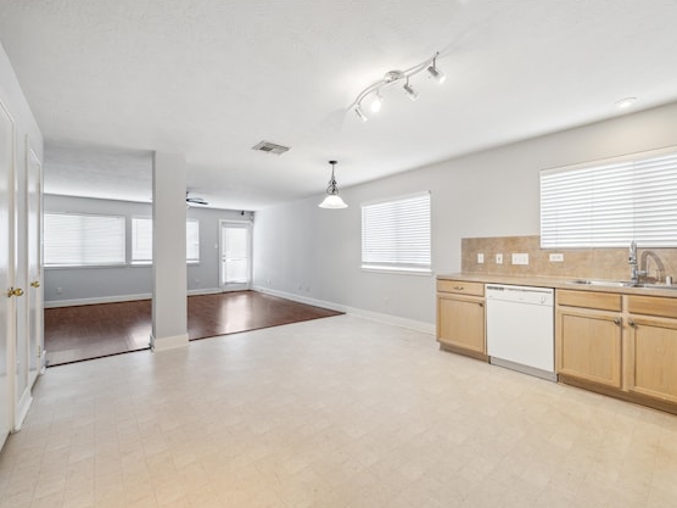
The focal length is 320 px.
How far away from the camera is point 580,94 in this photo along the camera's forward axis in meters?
2.49

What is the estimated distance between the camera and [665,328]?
2234mm

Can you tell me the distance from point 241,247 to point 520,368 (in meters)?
8.26

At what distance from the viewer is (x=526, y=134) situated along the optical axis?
3341mm

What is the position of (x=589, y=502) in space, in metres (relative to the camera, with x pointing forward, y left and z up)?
(1.51, -1.24, -1.23)

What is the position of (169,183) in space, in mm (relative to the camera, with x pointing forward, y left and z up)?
(4118, 2122, 893)

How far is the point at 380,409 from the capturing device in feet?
8.04

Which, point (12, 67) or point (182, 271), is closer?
point (12, 67)

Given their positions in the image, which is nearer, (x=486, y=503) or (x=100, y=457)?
(x=486, y=503)

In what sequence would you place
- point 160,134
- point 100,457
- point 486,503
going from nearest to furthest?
point 486,503 → point 100,457 → point 160,134

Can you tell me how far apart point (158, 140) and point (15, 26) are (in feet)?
6.11

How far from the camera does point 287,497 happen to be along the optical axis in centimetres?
161

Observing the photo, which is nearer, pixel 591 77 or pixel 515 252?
pixel 591 77

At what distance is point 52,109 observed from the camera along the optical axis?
2.96 metres

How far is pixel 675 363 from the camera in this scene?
219cm

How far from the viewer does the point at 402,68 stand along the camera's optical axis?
2.19 metres

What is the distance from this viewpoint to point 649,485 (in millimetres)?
1599

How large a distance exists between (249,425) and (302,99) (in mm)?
2567

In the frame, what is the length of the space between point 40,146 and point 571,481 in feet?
17.5

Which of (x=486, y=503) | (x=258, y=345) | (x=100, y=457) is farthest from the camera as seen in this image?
(x=258, y=345)

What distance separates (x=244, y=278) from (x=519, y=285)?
26.9 feet

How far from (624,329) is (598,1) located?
2279 mm

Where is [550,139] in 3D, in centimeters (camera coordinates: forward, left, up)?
(333, -230, 123)
